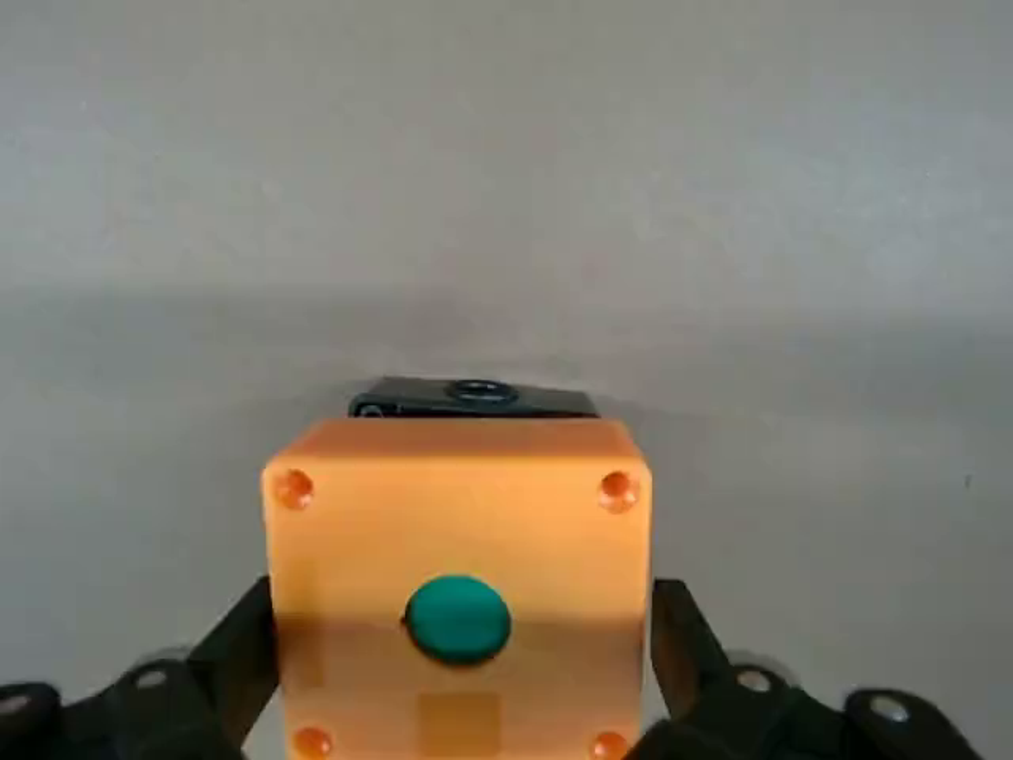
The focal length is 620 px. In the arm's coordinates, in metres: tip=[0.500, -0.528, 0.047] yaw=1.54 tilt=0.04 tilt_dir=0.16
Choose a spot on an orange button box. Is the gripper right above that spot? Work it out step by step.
Orange button box: pixel (458, 586)
Spot straight below the gripper: (476, 587)
Error right in the image ≈ -0.001 m
Error up in the image ≈ 0.016 m
Image right, in the arm's axes = (cos(yaw), sin(yaw)) = (cos(1.54), sin(1.54)) = (0.031, 1.000)
Image up, in the arm's axes = (-sin(yaw), cos(yaw)) = (-1.000, 0.031)
Move = error right * image right + error up * image up = -0.001 * (0.031, 1.000) + 0.016 * (-1.000, 0.031) = (-0.016, -0.001) m
Target = tip + move = (0.500, -0.528) + (-0.016, -0.001) = (0.484, -0.529) m
Length of the move = sqrt((-0.016)^2 + (-0.001)^2) = 0.016 m
Lined up (within 0.02 m)? 0.016 < 0.02, so yes
